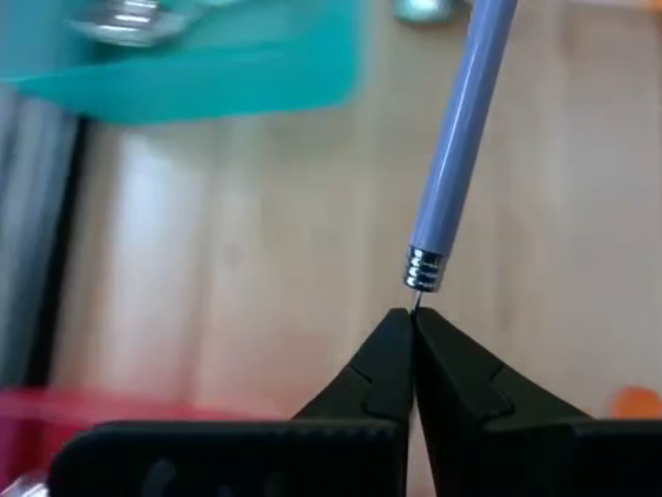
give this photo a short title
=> gripper at a utensil handle
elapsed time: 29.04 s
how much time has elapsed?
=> 29.04 seconds have elapsed.
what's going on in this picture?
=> a black gripper is positioned at the metal end of a smooth, coloured handle above a wooden surface, with blurry plastic containers around it.
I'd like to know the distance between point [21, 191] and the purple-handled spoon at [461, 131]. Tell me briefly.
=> Taking depth into account, point [21, 191] and the purple-handled spoon at [461, 131] are 30.4 centimeters apart.
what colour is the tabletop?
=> light wood brown
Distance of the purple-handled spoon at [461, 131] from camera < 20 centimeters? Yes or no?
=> Yes
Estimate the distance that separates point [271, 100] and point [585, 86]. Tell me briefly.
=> The vector from point [271, 100] to point [585, 86] has a length of 15.6 centimeters.
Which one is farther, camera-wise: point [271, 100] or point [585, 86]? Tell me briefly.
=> Looking at point [271, 100] and point [585, 86], the one further back is point [271, 100].
